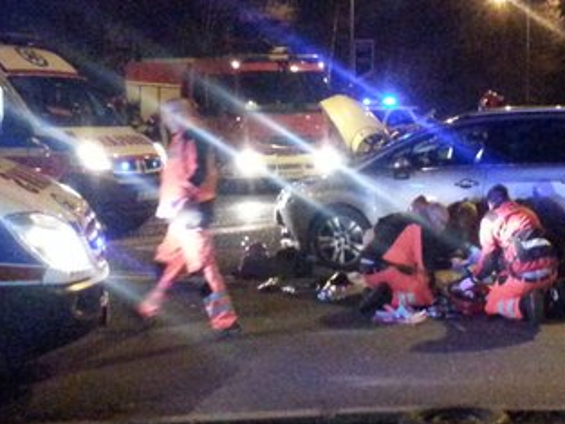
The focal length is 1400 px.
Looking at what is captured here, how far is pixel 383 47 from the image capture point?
6809 centimetres

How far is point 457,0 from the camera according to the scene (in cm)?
6644

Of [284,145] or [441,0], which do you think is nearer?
[284,145]

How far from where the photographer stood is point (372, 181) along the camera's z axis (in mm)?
13375

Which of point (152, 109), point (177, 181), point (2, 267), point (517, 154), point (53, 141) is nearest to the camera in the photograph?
point (2, 267)

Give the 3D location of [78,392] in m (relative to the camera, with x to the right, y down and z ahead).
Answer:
(-1.27, 1.13, 9.08)

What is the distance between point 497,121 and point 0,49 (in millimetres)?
7699

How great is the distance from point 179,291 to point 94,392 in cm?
387

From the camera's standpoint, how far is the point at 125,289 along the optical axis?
13.2 m

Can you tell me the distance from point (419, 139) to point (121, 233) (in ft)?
19.7

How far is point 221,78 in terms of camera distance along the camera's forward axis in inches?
1072

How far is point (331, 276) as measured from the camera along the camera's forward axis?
12.9 meters

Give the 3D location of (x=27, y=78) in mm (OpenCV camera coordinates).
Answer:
(-3197, -1696, 18171)

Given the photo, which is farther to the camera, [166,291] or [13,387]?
[166,291]

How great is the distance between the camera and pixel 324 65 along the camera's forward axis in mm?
28063

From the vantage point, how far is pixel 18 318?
8.26 metres

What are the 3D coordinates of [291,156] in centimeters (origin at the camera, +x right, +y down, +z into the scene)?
(17, -101, 2551)

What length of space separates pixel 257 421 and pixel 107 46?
42.7 metres

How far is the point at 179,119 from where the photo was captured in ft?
36.2

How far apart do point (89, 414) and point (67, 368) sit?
1.33 m

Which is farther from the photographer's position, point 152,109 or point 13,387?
point 152,109

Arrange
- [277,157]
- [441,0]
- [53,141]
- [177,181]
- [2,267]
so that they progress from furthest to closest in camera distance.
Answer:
[441,0] > [277,157] > [53,141] > [177,181] > [2,267]

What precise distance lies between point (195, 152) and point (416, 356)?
233 centimetres
